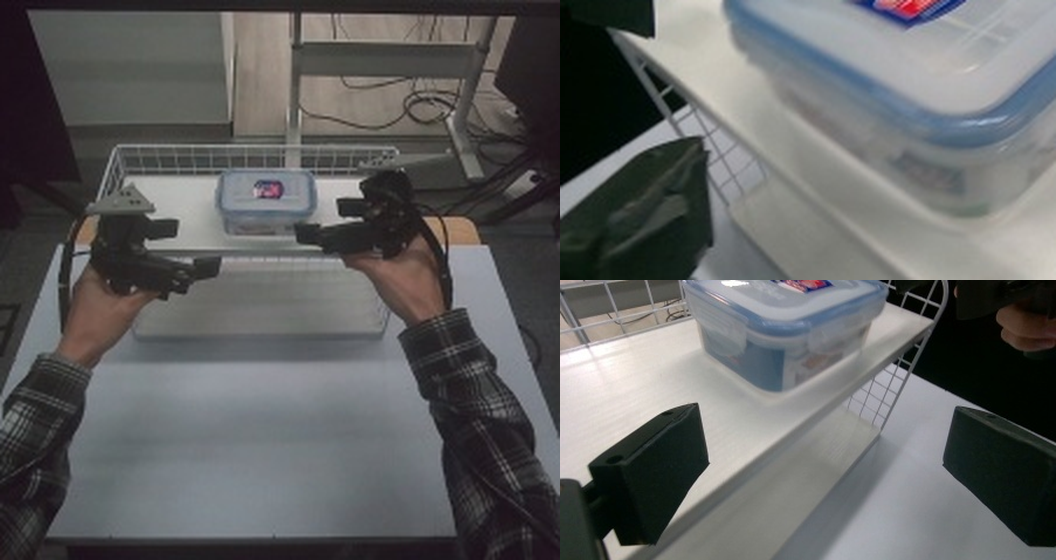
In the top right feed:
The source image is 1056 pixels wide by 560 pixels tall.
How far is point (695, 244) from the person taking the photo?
9.0 cm

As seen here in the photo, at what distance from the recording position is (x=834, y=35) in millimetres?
160

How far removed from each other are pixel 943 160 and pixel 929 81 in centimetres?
2.3

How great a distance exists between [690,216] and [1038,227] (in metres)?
0.103

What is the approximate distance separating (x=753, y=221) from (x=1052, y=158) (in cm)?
30.5

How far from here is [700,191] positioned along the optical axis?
0.092 meters

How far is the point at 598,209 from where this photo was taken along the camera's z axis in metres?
0.073

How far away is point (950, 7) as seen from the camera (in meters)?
0.155

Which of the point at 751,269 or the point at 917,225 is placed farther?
the point at 751,269

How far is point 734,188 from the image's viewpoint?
0.476m

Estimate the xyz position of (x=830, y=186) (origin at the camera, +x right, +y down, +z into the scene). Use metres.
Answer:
(0.008, 0.016, 0.173)

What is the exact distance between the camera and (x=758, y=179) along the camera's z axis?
0.474 m

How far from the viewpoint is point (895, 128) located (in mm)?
132

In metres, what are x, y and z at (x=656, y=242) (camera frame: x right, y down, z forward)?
(-0.022, 0.015, 0.077)

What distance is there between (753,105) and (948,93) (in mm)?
105

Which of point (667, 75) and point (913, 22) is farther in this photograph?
point (667, 75)

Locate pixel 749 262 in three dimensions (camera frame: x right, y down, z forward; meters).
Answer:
(-0.046, 0.098, 0.414)

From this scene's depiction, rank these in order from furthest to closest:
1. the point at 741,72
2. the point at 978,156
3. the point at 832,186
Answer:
the point at 741,72 → the point at 832,186 → the point at 978,156

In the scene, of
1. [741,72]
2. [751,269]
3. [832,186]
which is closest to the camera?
[832,186]

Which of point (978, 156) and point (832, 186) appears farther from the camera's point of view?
point (832, 186)

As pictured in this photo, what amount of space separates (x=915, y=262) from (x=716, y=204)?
342 mm

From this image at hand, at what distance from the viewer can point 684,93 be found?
250 millimetres
